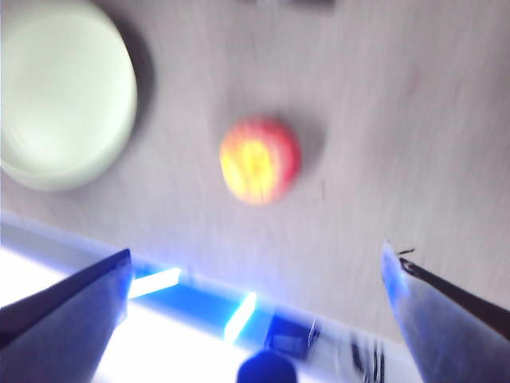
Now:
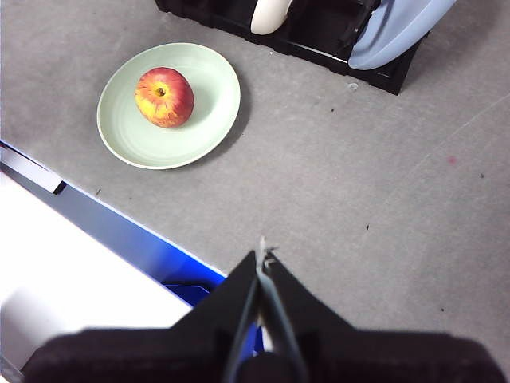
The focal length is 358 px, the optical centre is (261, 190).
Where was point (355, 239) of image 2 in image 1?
[311, 213]
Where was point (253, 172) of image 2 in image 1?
[180, 157]
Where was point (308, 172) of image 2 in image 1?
hidden
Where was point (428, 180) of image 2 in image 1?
[387, 118]
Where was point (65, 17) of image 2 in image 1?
out of view
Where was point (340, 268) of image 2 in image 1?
[301, 249]
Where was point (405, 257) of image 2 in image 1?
[371, 221]
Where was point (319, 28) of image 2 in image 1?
out of view
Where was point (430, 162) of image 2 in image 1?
[387, 92]
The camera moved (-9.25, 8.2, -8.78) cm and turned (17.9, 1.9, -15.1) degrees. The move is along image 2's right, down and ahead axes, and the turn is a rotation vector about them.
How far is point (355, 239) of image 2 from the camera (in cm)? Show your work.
Match in image 1: (311, 213)
Lens distortion: small
With the camera's turn undone = (311, 213) rotated by (-17.9, -1.9, 15.1) degrees = (279, 342)
Parallax in y = 342 - 239 = 103 px
Pixels from centre = 342 - 190 = 152 px
Depth = (focal length * move down - pixels from centre * move ahead) / parallax = (358 * 8.2 - 152 * (-8.78)) / 103 = (2935.6 - (-1334.56)) / 103 = 4270.16 / 103 = 41.5 cm
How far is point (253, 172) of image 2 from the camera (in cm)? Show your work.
Match in image 1: (180, 157)
Lens distortion: small
With the camera's turn undone = (180, 157) rotated by (-17.9, -1.9, 15.1) degrees = (163, 247)
Parallax in x = 163 - 253 = -90 px
Pixels from centre = 163 - 261 = -98 px
Depth = (focal length * move right - pixels from centre * move ahead) / parallax = (358 * (-9.25) - (-98) * (-8.78)) / (-90) = (-3311.5 - 860.44) / (-90) = -4171.94 / (-90) = 46.4 cm
